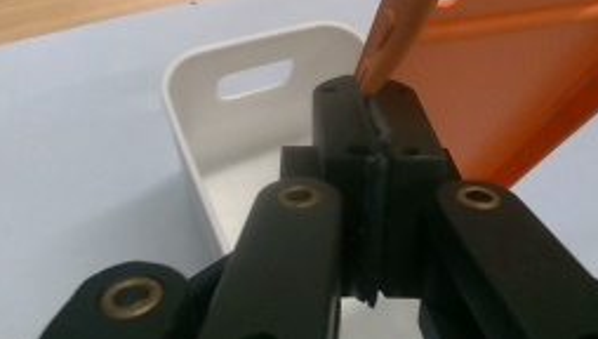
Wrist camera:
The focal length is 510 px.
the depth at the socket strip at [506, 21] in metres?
I don't see a socket strip.
Depth estimate for pixel [255, 102], please. (Unit: metres)
Approximately 0.272 m.
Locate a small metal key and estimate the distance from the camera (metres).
I can't spot any small metal key.
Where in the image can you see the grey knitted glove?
No grey knitted glove in view, so I can't say.
I'm checking: pixel [516, 234] further than 0.04 m from the camera? Reply YES or NO.
YES.
Point to a white tray.
[215, 104]
